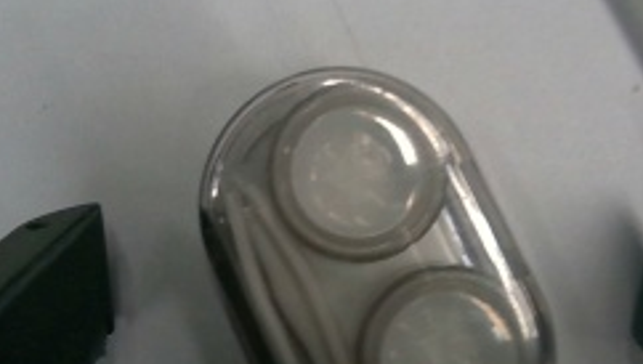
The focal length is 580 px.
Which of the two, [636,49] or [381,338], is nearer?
[381,338]

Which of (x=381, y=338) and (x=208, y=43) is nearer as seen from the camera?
(x=381, y=338)

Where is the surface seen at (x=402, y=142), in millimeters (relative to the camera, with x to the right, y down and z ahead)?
(12, -6, 85)

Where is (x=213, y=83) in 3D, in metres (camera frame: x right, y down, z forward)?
(-0.020, -0.018, 0.106)

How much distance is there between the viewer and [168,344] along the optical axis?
10.1 cm

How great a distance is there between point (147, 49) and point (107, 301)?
0.151 ft

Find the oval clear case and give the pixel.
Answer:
[373,282]

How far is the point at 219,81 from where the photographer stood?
10.6cm

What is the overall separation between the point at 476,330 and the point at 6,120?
0.090 m

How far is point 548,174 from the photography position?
10.2 cm

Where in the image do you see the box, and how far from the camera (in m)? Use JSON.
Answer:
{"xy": [405, 261], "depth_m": 0.083}

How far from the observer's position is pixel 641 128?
102 millimetres

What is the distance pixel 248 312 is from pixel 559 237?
2.17 inches

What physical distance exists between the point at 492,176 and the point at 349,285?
1.41 inches

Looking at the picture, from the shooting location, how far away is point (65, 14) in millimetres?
108

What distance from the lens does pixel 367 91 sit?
8.6cm

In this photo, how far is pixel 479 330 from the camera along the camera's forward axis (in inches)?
3.20

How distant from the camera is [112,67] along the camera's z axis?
107 millimetres
